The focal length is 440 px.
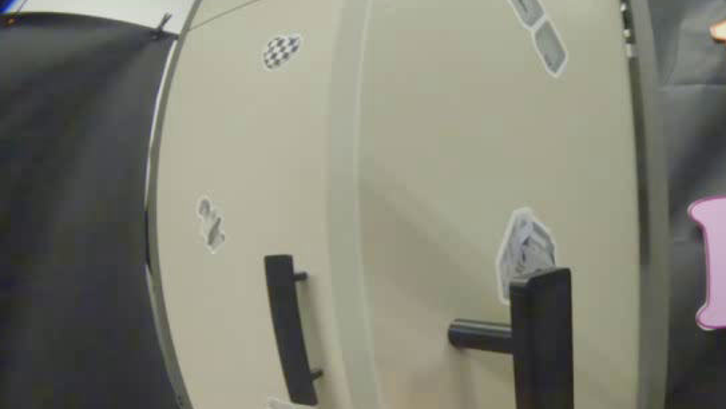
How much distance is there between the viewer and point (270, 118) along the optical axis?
420 millimetres

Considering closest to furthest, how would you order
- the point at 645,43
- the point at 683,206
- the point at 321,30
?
1. the point at 645,43
2. the point at 321,30
3. the point at 683,206

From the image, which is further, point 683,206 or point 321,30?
point 683,206

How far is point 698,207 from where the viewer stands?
0.68 meters

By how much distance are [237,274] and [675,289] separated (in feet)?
2.66

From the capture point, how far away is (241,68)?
0.45 m

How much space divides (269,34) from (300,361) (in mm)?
379

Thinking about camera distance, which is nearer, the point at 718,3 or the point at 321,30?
the point at 321,30

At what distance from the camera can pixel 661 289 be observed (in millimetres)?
250

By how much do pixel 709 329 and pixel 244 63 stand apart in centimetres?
99.0

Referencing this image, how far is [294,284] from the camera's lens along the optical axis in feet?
1.17

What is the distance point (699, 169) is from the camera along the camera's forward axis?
0.69m

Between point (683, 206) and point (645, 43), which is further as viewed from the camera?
point (683, 206)

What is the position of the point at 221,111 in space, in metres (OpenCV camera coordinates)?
(-0.167, -0.119, 0.452)

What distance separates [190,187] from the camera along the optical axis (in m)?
0.46

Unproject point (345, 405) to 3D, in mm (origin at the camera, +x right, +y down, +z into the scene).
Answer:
(-30, 208, 369)

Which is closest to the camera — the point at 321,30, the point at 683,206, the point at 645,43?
the point at 645,43

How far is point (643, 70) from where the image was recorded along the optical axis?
267mm

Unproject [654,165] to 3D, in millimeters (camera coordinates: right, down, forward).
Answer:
(206, -42, 259)

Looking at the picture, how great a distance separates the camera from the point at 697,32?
28.56 inches

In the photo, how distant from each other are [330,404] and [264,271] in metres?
0.15

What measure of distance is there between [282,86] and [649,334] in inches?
16.61

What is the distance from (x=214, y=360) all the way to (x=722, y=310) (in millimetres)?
924
